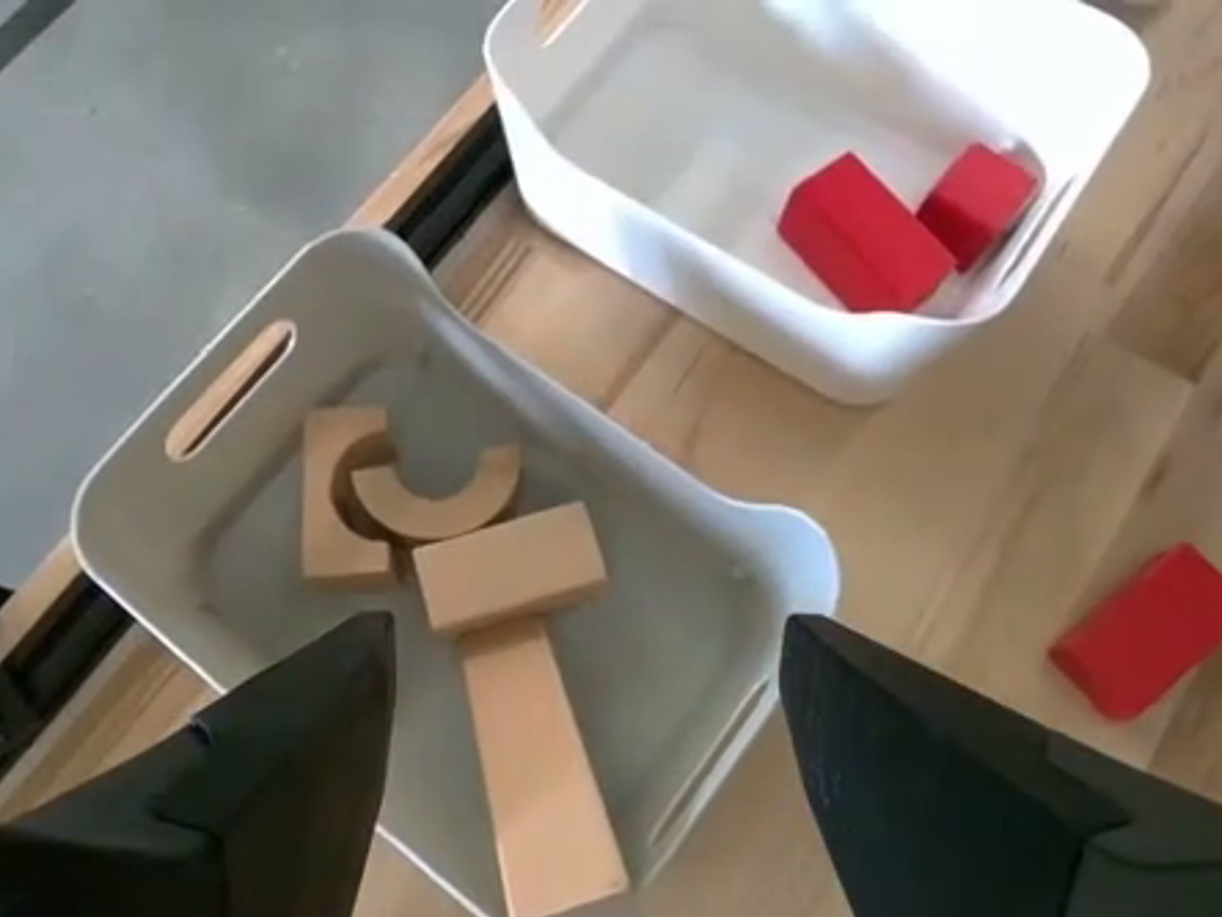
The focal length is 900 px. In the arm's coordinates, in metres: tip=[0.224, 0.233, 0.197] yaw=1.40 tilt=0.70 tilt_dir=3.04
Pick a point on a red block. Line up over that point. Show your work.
Red block: pixel (1157, 629)
Where the gripper would land: (597, 756)
Offset right in the picture ≈ 0.193 m
Offset up in the picture ≈ 0.042 m
Picture right, in the arm's axes = (cos(yaw), sin(yaw)) = (cos(1.40), sin(1.40)) = (0.170, 0.985)
Picture up, in the arm's axes = (-sin(yaw), cos(yaw)) = (-0.985, 0.170)
Move = offset right × picture right + offset up × picture up = 0.193 × (0.170, 0.985) + 0.042 × (-0.985, 0.170) = (-0.009, 0.197) m
New position = tip + move = (0.224, 0.233) + (-0.009, 0.197) = (0.215, 0.430) m
Distance to move = √((-0.009)² + 0.197²) = 0.197 m
Already lined up (within 0.02 m)? 0.197 ≥ 0.02, so no
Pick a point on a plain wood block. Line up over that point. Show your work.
Plain wood block: pixel (521, 568)
Where the gripper would land: (597, 756)
Offset right in the picture ≈ -0.024 m
Offset up in the picture ≈ 0.065 m
Picture right, in the arm's axes = (cos(yaw), sin(yaw)) = (cos(1.40), sin(1.40)) = (0.170, 0.985)
Picture up, in the arm's axes = (-sin(yaw), cos(yaw)) = (-0.985, 0.170)
Move = offset right × picture right + offset up × picture up = -0.024 × (0.170, 0.985) + 0.065 × (-0.985, 0.170) = (-0.068, -0.013) m
New position = tip + move = (0.224, 0.233) + (-0.068, -0.013) = (0.156, 0.220) m
Distance to move = √((-0.068)² + (-0.013)²) = 0.069 m
Already lined up (within 0.02 m)? 0.069 ≥ 0.02, so no
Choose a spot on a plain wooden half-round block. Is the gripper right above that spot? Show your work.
Plain wooden half-round block: pixel (416, 519)
Where the gripper would land: (597, 756)
Offset right in the picture ≈ -0.060 m
Offset up in the picture ≈ 0.083 m
Picture right, in the arm's axes = (cos(yaw), sin(yaw)) = (cos(1.40), sin(1.40)) = (0.170, 0.985)
Picture up, in the arm's axes = (-sin(yaw), cos(yaw)) = (-0.985, 0.170)
Move = offset right × picture right + offset up × picture up = -0.060 × (0.170, 0.985) + 0.083 × (-0.985, 0.170) = (-0.092, -0.045) m
New position = tip + move = (0.224, 0.233) + (-0.092, -0.045) = (0.132, 0.188) m
Distance to move = √((-0.092)² + (-0.045)²) = 0.102 m
Lined up (within 0.02 m)? 0.102 ≥ 0.02, so no
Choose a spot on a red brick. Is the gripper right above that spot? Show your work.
Red brick: pixel (978, 202)
Where the gripper would land: (597, 756)
Offset right in the picture ≈ 0.151 m
Offset up in the picture ≈ 0.203 m
Picture right, in the arm's axes = (cos(yaw), sin(yaw)) = (cos(1.40), sin(1.40)) = (0.170, 0.985)
Picture up, in the arm's axes = (-sin(yaw), cos(yaw)) = (-0.985, 0.170)
Move = offset right × picture right + offset up × picture up = 0.151 × (0.170, 0.985) + 0.203 × (-0.985, 0.170) = (-0.174, 0.183) m
New position = tip + move = (0.224, 0.233) + (-0.174, 0.183) = (0.050, 0.416) m
Distance to move = √((-0.174)² + 0.183²) = 0.253 m
Lined up (within 0.02 m)? 0.253 ≥ 0.02, so no
